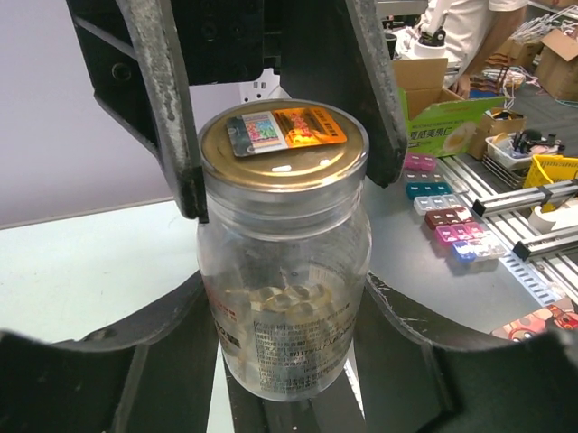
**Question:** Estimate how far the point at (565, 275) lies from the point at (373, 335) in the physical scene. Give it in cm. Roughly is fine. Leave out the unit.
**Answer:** 71

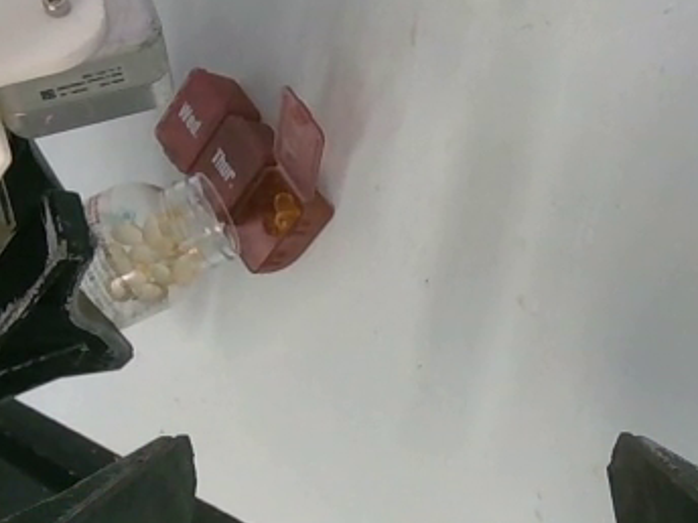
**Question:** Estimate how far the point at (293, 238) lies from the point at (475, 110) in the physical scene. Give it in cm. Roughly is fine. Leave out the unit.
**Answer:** 9

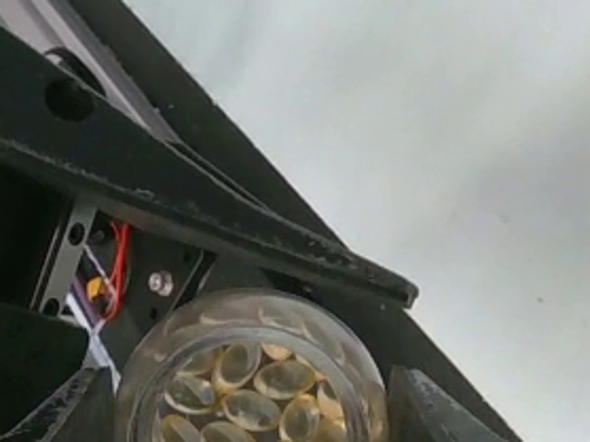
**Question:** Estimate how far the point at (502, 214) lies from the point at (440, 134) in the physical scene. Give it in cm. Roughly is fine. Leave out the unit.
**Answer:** 5

